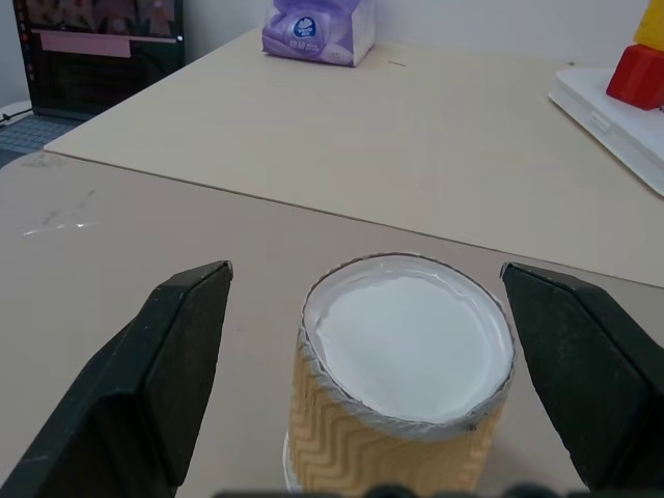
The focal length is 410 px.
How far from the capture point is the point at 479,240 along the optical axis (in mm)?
247

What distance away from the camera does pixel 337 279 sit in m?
0.12

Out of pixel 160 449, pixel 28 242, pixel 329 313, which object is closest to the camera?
pixel 160 449

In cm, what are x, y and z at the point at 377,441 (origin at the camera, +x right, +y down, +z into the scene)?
(1.0, 4.1, 8.6)

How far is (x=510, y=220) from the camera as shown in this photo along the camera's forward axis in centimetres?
26.3

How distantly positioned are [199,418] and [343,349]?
0.04 meters

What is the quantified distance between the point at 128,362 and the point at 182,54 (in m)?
0.71

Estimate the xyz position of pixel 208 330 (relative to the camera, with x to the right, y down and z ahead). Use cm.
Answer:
(-2.6, 1.7, 8.7)

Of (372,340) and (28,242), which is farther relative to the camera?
(28,242)

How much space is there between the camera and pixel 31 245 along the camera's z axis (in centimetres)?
23.9

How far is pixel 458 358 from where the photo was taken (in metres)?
0.10

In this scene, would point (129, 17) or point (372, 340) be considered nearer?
point (372, 340)

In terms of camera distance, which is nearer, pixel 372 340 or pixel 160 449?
pixel 160 449

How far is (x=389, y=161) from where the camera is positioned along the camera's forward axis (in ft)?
1.04

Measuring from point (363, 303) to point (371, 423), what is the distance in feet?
0.11

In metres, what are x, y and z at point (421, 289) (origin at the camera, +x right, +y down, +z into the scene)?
(0.025, 0.012, 0.114)

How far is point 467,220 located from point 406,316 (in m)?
0.17

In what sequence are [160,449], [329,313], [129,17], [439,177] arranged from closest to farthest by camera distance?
[160,449], [329,313], [439,177], [129,17]

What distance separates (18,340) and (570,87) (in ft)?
1.54

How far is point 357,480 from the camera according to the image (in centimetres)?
9.4

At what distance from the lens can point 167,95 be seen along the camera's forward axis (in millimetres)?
417

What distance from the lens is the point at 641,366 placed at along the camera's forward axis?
0.06 metres

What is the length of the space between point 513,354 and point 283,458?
0.08 meters
